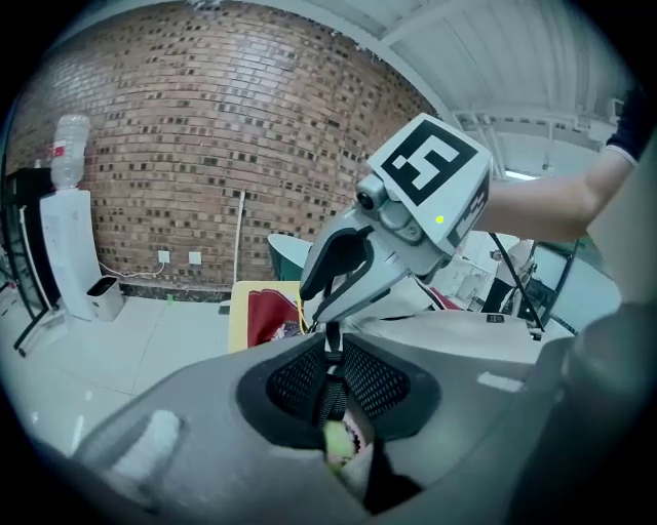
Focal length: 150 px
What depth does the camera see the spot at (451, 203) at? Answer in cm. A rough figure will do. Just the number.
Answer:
7
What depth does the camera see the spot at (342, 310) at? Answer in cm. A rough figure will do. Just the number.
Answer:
13
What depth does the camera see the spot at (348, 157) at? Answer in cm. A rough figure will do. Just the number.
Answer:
108
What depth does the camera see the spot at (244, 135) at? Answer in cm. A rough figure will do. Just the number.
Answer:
74
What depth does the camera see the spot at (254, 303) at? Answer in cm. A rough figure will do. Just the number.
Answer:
24
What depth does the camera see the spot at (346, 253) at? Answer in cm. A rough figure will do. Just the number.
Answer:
18
